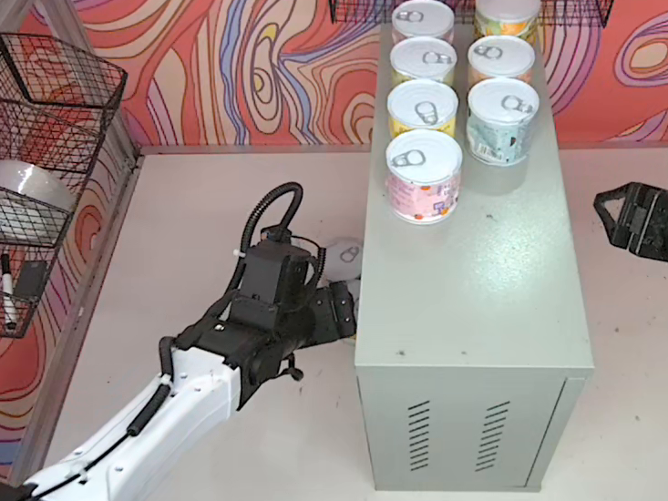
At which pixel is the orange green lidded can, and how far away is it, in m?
(511, 7), 0.783 m
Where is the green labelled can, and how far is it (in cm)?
(418, 57), 76.1 cm
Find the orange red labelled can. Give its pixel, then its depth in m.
(493, 56), 0.762 m
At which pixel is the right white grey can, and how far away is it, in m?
(425, 167), 0.653 m
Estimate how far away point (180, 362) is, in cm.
57.0
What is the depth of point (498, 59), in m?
0.761
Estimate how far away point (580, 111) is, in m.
1.226
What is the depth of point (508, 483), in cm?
82.8
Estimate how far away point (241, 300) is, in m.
0.661
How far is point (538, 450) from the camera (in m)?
0.736
